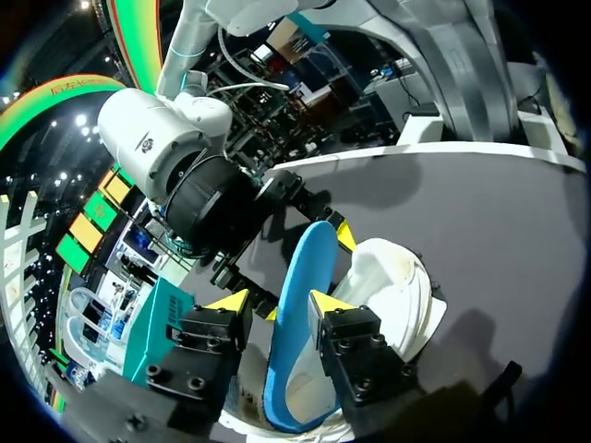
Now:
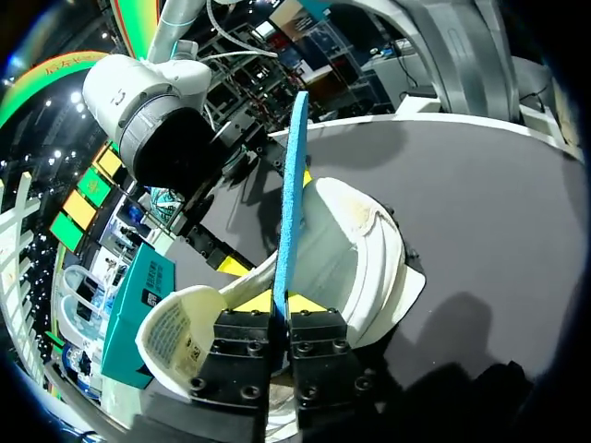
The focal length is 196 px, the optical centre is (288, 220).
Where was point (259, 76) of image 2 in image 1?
[262, 101]
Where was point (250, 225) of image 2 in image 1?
[276, 264]
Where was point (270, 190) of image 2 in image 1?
[291, 227]
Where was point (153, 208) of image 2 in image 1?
[167, 239]
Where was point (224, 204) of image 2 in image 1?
hidden
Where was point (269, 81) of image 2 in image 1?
[271, 107]
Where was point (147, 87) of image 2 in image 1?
[177, 135]
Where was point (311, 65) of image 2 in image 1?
[310, 86]
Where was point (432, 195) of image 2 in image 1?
[448, 230]
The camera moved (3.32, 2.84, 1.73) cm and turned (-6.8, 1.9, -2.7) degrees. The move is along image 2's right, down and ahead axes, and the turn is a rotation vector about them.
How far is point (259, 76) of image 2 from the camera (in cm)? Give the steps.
Same point in image 1: (262, 101)
Lens distortion: too large to triangulate
Depth: about 198.0 cm
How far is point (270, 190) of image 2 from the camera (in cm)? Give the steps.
Same point in image 1: (291, 227)
Lens distortion: small
Without the rotation = (291, 227) rotated by (6.8, -1.9, 2.7) degrees = (285, 204)
Parallax in x = 285 - 270 = 15 px
Pixels from centre = 285 - 288 = -3 px
Depth = (focal length * move right - pixels from centre * move ahead) / parallax = (196 * 3.32 - (-3) * 1.73) / 15 = (650.72 - (-5.19)) / 15 = 655.91 / 15 = 43.7 cm
